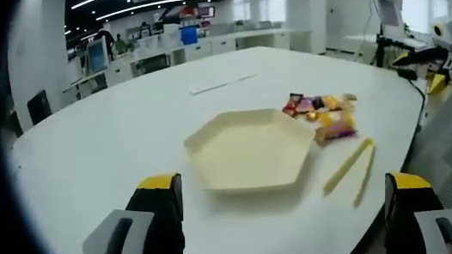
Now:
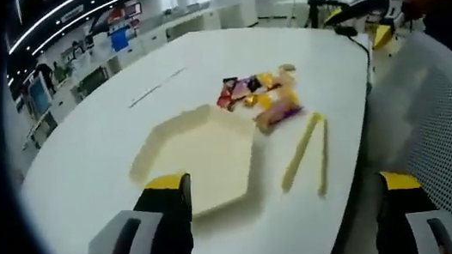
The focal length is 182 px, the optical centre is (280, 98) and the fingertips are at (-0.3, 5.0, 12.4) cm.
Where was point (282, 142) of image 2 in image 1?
[333, 156]
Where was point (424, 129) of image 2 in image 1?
out of view
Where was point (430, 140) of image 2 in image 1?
out of view
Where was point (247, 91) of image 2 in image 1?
[310, 107]
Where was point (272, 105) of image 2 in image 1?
[331, 124]
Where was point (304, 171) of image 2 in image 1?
[346, 182]
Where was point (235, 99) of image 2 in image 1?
[298, 111]
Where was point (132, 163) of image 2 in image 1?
[189, 137]
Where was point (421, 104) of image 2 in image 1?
out of view
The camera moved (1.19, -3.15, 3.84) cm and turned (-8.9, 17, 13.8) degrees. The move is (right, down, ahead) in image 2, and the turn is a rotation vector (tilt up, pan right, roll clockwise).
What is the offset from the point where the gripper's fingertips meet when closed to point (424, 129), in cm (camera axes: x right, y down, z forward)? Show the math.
Match in image 1: out of view, so can't triangulate
Depth by eye ≈ 18.1 cm
Right of the camera ≈ 18.9 cm
Down from the camera ≈ 4.0 cm
Offset = (right, down, depth) − fingertips = (18.9, 4.0, 18.1) − (-0.3, 5.0, 12.4) = (19.2, -1.0, 5.7) cm
Is that point where the fingertips would close? no
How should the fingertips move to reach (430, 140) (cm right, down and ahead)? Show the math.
Match in image 1: out of view, so can't triangulate
Depth by eye ≈ 16.0 cm
Right of the camera ≈ 18.3 cm
Down from the camera ≈ 5.1 cm
Offset = (right, down, depth) − fingertips = (18.3, 5.1, 16.0) − (-0.3, 5.0, 12.4) = (18.6, 0.1, 3.6) cm
Is that point where the fingertips would close? no
